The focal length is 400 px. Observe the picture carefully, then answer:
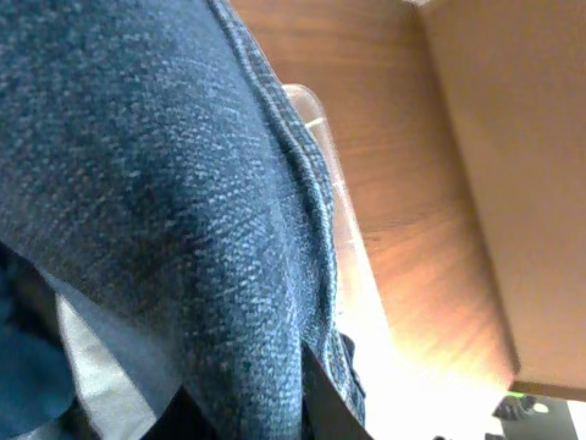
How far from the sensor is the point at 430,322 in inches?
26.03

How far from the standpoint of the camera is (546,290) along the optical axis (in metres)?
0.831

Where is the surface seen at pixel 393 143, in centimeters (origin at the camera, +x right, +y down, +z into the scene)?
(16.7, -12.8, 68.1)

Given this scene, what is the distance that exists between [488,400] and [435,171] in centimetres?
43.3

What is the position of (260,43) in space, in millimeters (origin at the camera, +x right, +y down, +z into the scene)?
(-42, -225, 504)

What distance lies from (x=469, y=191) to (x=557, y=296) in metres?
0.264

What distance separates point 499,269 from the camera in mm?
880

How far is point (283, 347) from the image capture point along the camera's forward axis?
7.3cm

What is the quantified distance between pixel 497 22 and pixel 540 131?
232mm

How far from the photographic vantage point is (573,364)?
2.701ft

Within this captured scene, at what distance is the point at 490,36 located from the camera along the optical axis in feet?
2.702

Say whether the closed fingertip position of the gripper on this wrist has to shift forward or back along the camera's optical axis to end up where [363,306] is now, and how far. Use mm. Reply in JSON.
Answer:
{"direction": "forward", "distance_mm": 261}

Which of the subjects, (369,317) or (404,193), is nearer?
(369,317)

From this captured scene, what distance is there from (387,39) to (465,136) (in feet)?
0.948

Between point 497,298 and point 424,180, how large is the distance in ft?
1.075

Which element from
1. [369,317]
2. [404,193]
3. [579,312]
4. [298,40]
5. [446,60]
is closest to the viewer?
[369,317]

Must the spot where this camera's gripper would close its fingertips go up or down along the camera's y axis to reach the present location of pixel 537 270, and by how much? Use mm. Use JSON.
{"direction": "down", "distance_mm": 68}

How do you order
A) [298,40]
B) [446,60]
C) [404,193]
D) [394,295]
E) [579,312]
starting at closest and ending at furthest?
[298,40]
[394,295]
[404,193]
[579,312]
[446,60]

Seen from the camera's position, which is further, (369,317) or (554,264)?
(554,264)

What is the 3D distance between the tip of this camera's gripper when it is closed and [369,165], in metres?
0.554

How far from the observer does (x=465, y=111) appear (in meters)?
0.874

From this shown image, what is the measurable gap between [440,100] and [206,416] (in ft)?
2.886

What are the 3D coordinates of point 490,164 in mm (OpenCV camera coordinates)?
(410, -116, 861)

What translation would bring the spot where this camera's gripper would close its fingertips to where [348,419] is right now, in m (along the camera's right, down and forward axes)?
(0.017, -0.004, -0.034)

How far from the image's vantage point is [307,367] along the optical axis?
77 mm

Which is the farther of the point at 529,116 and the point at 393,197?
the point at 529,116

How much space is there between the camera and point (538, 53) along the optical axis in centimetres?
77.8
